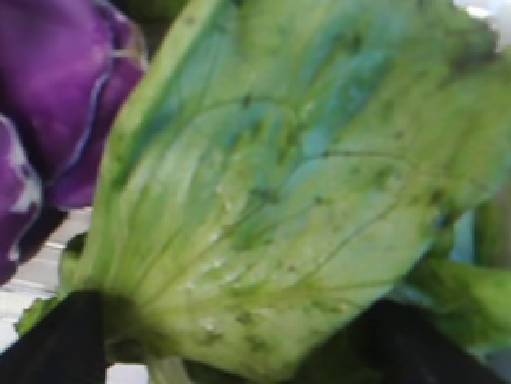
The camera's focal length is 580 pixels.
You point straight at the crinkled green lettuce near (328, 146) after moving 1.5 cm right and 4.5 cm up.
